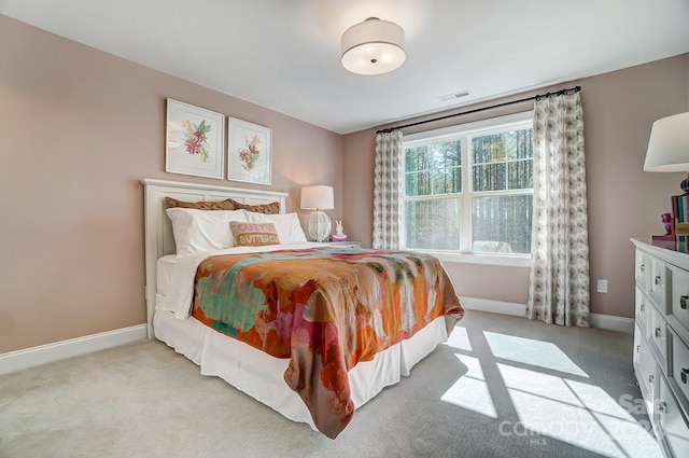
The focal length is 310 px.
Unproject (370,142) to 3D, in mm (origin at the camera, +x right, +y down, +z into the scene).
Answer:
(393, -1283, 4590)

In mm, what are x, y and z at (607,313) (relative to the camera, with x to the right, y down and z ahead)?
(2505, 799, 2932)

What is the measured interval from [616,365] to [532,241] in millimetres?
1399

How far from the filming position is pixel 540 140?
321cm

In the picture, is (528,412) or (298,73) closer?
(528,412)

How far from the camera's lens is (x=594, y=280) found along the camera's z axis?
3.00 m

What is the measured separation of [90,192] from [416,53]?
9.43ft

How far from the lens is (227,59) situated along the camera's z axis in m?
2.69

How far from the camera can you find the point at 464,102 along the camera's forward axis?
3.64m

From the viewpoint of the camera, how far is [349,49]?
2.04 m

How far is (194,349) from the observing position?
7.16 feet

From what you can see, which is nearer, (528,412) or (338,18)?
(528,412)

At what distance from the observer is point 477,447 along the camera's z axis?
135cm

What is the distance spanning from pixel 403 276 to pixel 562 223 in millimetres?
2090

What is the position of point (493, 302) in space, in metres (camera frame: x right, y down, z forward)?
(1.72, 0.84, 3.55)

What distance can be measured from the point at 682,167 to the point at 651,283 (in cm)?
78

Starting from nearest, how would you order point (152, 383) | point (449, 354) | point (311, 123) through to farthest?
point (152, 383) < point (449, 354) < point (311, 123)

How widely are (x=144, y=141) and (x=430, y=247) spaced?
3.42 metres

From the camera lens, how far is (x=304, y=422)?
1.53 metres

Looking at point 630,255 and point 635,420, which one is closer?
point 635,420

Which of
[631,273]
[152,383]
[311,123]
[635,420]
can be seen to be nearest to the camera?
[635,420]

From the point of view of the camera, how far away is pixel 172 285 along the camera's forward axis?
2.31 meters

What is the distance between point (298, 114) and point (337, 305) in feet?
10.6
